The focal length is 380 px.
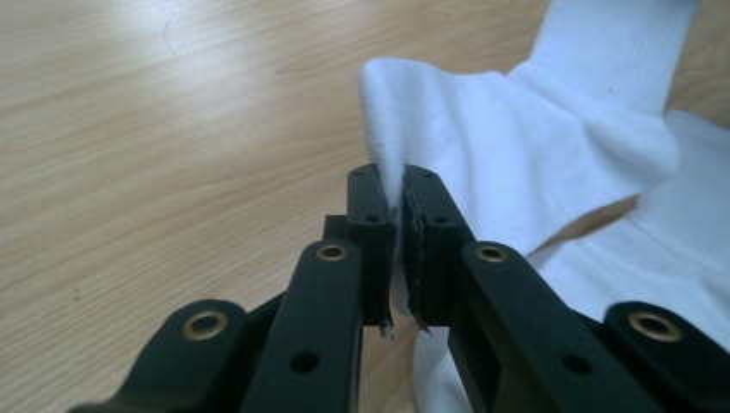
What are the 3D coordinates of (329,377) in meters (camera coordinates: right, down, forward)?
(-0.005, 0.023, 0.049)

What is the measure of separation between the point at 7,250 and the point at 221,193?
0.089 meters

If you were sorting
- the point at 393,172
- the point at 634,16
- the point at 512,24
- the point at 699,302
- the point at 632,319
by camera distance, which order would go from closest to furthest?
the point at 632,319 → the point at 393,172 → the point at 699,302 → the point at 634,16 → the point at 512,24

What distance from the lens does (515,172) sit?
16.0 centimetres

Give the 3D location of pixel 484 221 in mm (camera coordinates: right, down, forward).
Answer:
(47, 6, 147)

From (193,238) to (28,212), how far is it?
7.6cm

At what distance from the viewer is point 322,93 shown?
0.232m

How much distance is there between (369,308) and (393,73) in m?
0.082

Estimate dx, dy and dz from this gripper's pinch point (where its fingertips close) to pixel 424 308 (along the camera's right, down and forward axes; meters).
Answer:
(0.004, 0.022, -0.024)

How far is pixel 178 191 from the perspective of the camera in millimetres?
183

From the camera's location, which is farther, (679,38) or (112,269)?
(679,38)

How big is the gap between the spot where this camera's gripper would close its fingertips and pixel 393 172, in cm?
1.3

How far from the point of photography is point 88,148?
0.192 m

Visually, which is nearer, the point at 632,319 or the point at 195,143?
the point at 632,319

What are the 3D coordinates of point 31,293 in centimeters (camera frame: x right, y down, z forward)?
(-13.4, 3.5, 14.9)

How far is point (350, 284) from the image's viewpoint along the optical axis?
6.8cm

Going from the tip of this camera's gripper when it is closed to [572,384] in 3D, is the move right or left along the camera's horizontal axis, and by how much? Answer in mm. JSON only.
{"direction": "right", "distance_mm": 16}

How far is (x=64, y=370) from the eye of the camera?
13.6 centimetres

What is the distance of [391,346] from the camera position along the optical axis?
5.98 inches

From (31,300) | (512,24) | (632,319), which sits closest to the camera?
(632,319)

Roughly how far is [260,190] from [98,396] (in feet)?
0.340

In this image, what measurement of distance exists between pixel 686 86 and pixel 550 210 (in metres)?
0.213

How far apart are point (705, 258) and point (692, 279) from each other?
18 mm

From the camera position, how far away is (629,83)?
0.186m

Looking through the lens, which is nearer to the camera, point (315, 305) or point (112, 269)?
point (315, 305)

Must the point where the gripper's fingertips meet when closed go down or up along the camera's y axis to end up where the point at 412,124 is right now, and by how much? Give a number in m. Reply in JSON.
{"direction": "up", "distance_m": 0.031}

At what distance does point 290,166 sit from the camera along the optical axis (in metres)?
0.199
